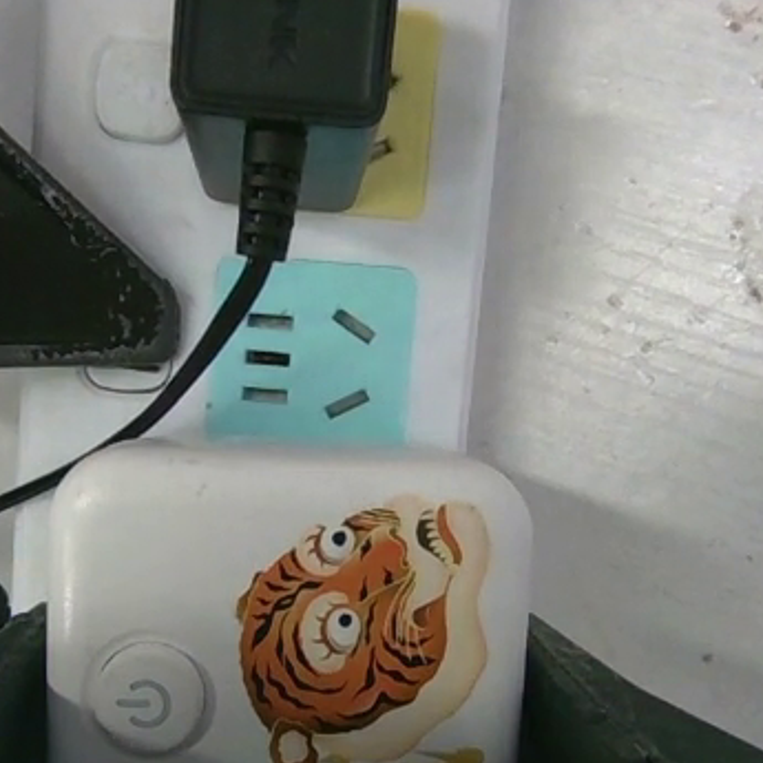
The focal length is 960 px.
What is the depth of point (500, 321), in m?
0.189
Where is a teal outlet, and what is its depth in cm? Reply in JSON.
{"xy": [312, 372], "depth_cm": 16.7}
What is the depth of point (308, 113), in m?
0.125
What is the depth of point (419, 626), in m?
0.109
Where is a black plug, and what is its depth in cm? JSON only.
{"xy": [279, 36], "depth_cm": 12.2}
